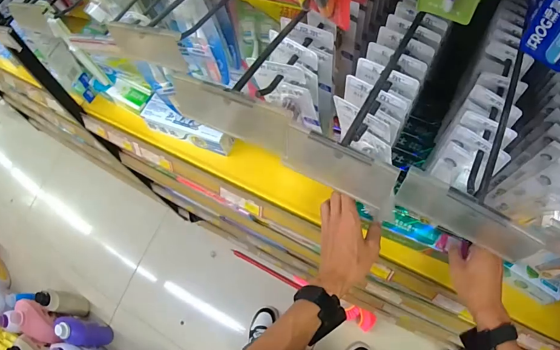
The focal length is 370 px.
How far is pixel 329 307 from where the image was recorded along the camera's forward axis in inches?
16.81

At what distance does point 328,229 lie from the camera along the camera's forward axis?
520 mm

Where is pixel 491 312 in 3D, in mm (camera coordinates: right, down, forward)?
(266, 170, 393)

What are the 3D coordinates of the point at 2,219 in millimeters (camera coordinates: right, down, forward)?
(-1423, 150, 1496)

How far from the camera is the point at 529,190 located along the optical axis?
321 millimetres

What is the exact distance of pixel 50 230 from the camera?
141.5cm

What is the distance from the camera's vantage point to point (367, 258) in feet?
1.535

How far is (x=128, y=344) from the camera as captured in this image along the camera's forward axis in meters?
1.311

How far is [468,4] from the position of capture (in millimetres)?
209

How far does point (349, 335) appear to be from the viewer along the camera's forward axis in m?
1.207

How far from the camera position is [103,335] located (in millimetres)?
1254

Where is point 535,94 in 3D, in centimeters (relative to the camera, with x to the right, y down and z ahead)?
(29.7, -10.9, 36.3)
